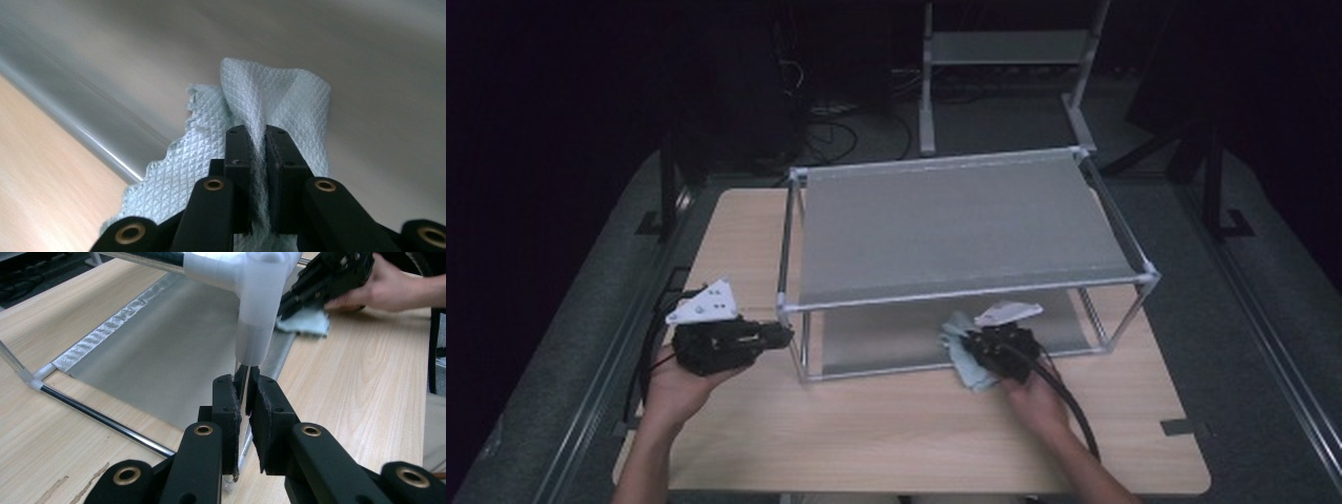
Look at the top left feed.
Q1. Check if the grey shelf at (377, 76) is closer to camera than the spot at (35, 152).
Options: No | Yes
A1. No

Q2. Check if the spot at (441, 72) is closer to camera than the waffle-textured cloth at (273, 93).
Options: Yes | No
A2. No

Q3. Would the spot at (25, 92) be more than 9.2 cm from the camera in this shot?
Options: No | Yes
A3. Yes

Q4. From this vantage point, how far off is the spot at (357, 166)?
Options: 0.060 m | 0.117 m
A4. 0.117 m

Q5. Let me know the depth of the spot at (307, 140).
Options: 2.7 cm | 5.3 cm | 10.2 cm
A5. 10.2 cm

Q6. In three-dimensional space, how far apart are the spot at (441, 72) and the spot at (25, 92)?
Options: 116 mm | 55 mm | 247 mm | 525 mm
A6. 247 mm

